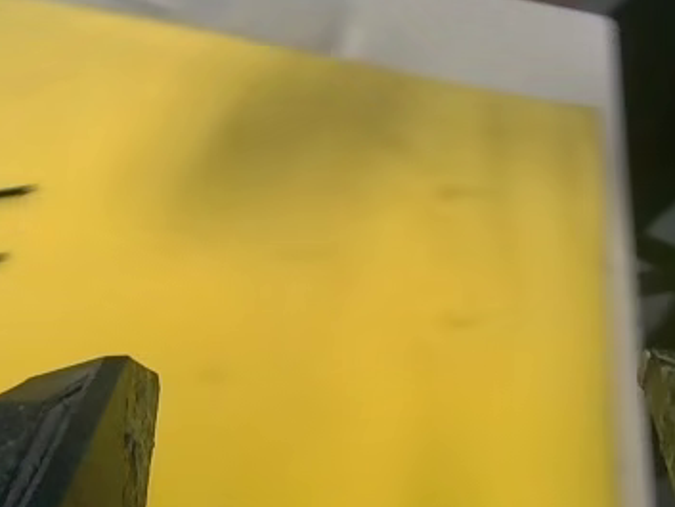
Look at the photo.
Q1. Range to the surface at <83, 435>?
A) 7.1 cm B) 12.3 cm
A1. A) 7.1 cm

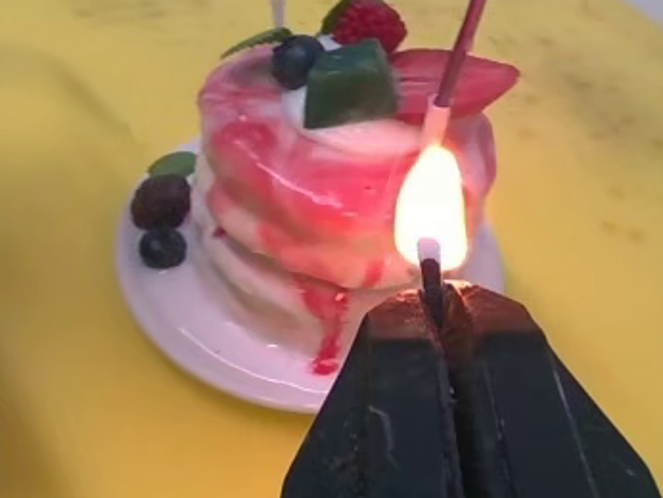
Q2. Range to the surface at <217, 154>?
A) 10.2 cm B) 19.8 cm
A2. B) 19.8 cm

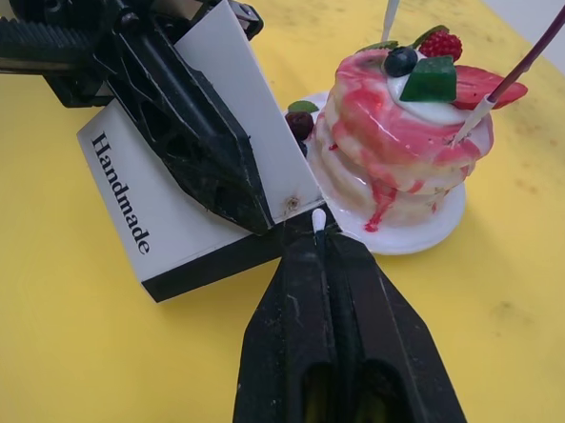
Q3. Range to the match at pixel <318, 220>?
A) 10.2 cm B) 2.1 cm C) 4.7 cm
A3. A) 10.2 cm

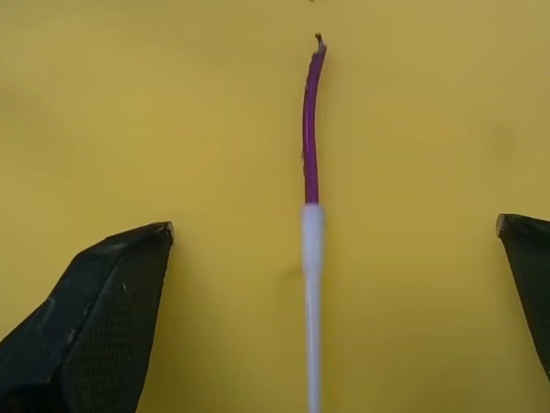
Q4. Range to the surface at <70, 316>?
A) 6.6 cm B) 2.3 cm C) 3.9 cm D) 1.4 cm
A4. A) 6.6 cm

